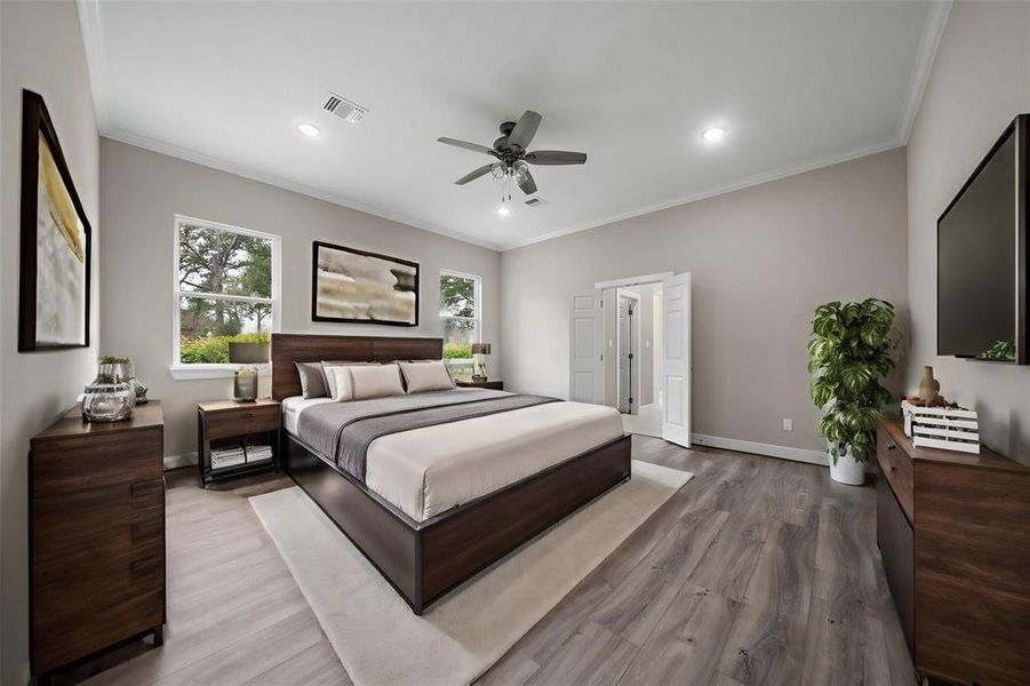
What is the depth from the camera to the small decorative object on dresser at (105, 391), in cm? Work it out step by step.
Edges: (108, 360), (108, 422)
Physical span across the view ≈ 26.3 cm
Apparent span = 422 - 360 = 62 px
Focal length ≈ 380 px
Distance = focal length × physical span / apparent span = 380 × 26.3 / 62 = 161.2 cm
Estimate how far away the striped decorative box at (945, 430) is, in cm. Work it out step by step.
Edges: (903, 422), (979, 432)
Physical span across the view ≈ 29.4 cm
Apparent span = √((979 - 903)² + (432 - 422)²) = 77 px
Distance = focal length × physical span / apparent span = 380 × 29.4 / 77 = 145.1 cm
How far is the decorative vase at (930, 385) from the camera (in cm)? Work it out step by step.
Edges: (925, 365), (931, 406)
Physical span across the view ≈ 19.5 cm
Apparent span = √((931 - 925)² + (406 - 365)²) = 41 px
Distance = focal length × physical span / apparent span = 380 × 19.5 / 41 = 180.7 cm
